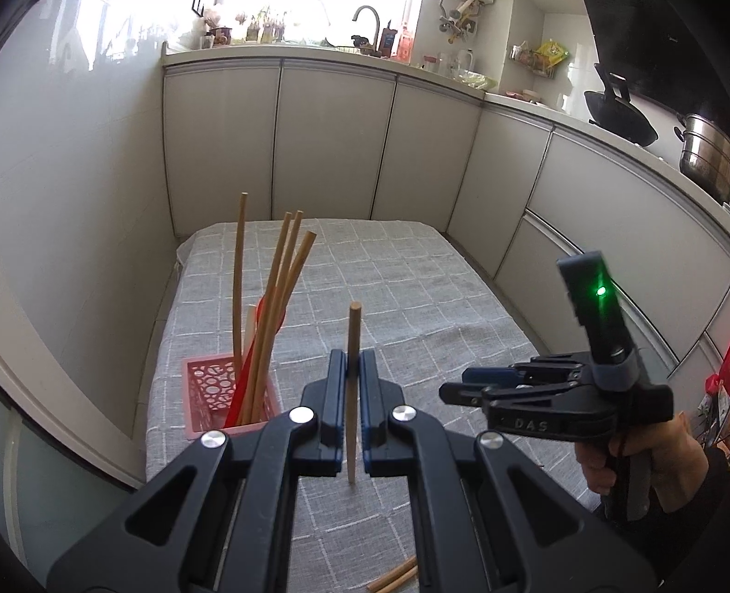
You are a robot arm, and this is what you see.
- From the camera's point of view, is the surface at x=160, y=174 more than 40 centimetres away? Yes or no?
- Yes.
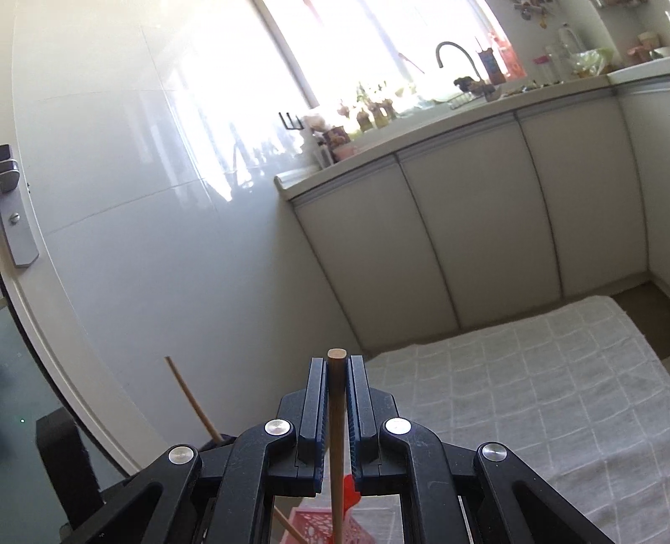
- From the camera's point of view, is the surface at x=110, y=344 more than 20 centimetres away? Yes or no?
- Yes.
